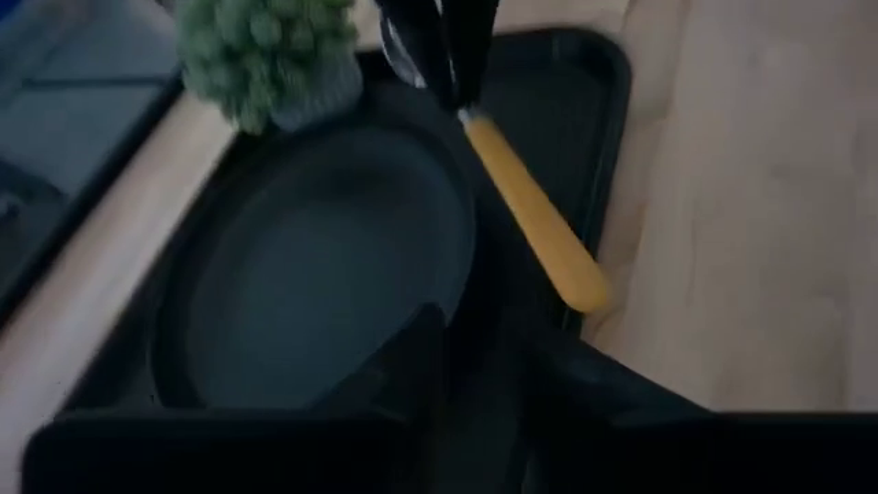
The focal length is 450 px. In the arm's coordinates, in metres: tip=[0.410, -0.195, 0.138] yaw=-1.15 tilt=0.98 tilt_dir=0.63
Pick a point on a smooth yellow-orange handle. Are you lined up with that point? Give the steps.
Smooth yellow-orange handle: pixel (568, 262)
Spot straight below the gripper: (552, 447)
Error right in the picture: about 0.023 m
Error up in the picture: about 0.050 m
Picture right, in the arm's axes = (cos(yaw), sin(yaw)) = (cos(-1.15), sin(-1.15)) = (0.408, -0.913)
Picture up, in the arm's axes = (-sin(yaw), cos(yaw)) = (0.913, 0.408)
Move = error right * picture right + error up * picture up = 0.023 * (0.408, -0.913) + 0.050 * (0.913, 0.408) = (0.055, -0.001) m
Target = tip + move = (0.410, -0.195) + (0.055, -0.001) = (0.465, -0.196) m
Distance to move = sqrt(0.055^2 + (-0.001)^2) = 0.055 m
Lined up (within 0.02 m)? 0.055 >= 0.02, so no
